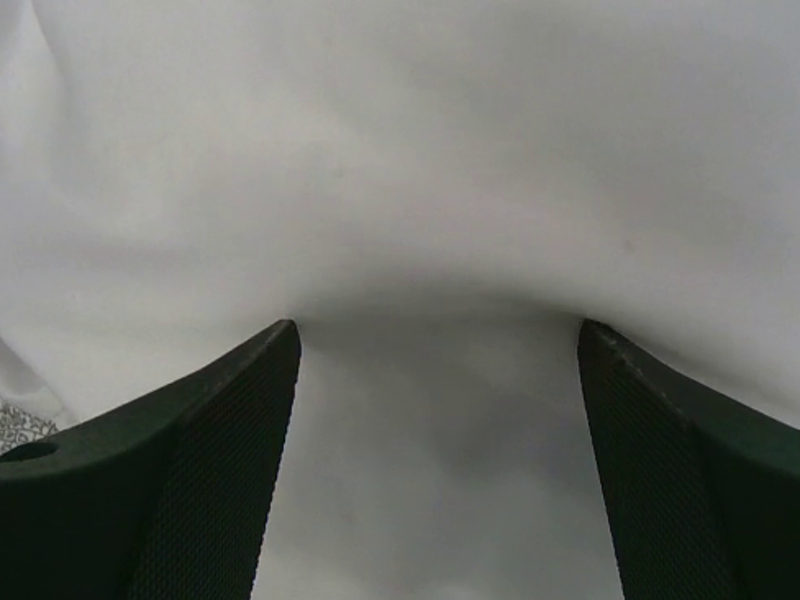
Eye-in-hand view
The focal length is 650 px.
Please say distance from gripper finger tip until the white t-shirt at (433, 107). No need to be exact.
about 2 inches
